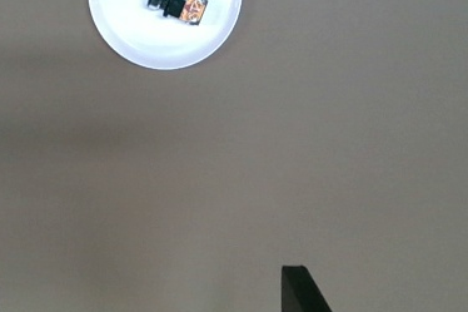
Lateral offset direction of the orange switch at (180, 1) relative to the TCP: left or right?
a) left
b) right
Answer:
b
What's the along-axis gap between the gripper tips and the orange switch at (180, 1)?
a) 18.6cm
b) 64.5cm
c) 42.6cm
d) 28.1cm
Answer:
c
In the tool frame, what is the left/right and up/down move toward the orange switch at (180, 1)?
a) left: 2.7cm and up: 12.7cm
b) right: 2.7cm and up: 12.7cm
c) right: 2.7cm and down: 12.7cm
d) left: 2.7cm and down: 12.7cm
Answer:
b
